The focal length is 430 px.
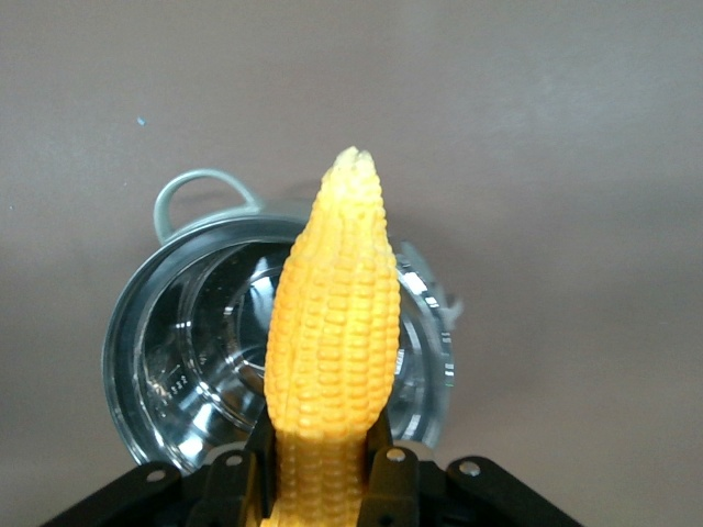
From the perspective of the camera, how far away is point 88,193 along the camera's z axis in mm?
401

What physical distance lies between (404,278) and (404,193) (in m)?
0.135

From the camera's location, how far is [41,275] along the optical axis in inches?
16.44

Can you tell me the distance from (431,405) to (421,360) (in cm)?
3.3

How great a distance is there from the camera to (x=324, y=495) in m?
0.127

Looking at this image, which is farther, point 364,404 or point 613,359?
point 613,359

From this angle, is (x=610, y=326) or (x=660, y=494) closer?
(x=610, y=326)

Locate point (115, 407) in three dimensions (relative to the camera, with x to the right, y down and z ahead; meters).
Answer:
(-0.167, 0.100, 0.296)

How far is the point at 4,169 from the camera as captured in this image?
0.400m

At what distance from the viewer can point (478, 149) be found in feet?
1.229

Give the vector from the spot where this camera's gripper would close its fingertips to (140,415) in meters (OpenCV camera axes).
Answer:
(-0.143, 0.048, 0.139)

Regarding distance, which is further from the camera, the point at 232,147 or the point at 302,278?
the point at 232,147

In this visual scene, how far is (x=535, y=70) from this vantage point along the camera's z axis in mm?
358

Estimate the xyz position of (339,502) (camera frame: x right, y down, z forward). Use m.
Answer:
(-0.004, 0.071, 0.127)

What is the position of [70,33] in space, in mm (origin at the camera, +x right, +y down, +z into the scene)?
(-252, -206, 374)

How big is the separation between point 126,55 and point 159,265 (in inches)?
8.99

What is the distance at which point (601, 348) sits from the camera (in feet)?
1.325

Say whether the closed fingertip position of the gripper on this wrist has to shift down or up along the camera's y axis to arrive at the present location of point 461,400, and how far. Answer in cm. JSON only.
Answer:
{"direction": "down", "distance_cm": 7.5}

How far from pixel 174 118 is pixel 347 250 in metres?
0.326

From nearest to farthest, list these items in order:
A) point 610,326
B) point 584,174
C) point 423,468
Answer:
1. point 423,468
2. point 584,174
3. point 610,326

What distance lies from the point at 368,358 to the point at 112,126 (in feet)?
1.239

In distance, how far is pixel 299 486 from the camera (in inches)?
5.05

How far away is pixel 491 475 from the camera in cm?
10.5

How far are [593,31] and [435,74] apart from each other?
0.437ft

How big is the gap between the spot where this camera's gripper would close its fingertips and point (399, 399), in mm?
156

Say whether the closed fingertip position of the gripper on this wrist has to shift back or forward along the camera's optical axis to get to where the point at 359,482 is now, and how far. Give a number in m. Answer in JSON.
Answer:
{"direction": "back", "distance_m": 0.034}

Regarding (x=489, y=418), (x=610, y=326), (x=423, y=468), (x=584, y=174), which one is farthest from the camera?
(x=489, y=418)
